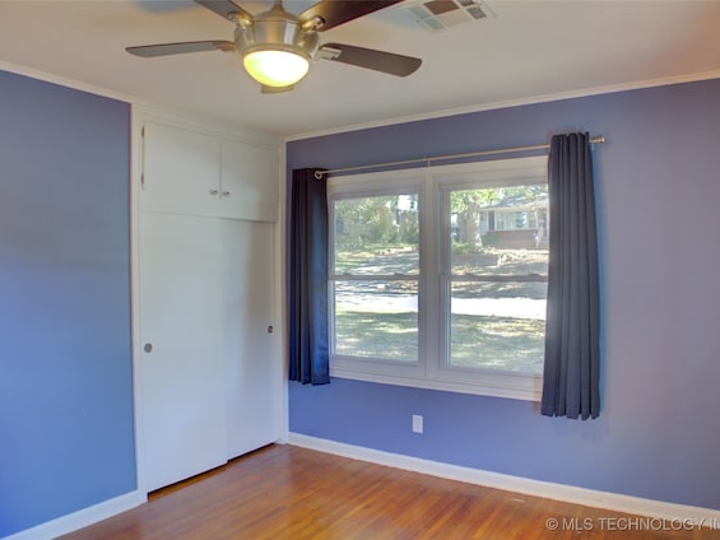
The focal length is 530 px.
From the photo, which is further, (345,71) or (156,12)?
(345,71)

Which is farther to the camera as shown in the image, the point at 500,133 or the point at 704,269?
the point at 500,133

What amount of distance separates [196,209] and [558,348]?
2.50 meters

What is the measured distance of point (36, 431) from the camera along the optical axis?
2.78m

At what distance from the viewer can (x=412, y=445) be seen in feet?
12.2

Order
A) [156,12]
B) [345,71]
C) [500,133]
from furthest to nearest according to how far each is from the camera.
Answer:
[500,133], [345,71], [156,12]

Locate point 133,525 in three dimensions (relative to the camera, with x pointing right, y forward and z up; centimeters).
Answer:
(-126, 298, -142)

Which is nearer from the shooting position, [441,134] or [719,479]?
[719,479]

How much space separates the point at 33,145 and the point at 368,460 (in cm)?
291

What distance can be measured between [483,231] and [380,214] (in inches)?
31.3

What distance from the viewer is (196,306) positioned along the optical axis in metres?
3.65

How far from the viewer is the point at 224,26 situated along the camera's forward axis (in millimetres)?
2229

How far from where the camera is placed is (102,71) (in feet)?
9.18

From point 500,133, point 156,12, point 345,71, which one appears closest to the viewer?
point 156,12

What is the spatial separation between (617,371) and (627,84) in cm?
163

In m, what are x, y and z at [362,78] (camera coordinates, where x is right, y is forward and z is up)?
(0.01, 2.88, 1.04)

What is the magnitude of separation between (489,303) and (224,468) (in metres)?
2.20

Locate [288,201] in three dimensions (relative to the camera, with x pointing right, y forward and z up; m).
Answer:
(-0.57, 4.27, 0.55)

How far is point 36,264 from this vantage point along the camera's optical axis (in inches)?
110

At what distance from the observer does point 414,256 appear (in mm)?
3738

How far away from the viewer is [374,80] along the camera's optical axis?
2.93 metres

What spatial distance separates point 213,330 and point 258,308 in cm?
46

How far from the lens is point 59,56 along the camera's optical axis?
2.59 metres
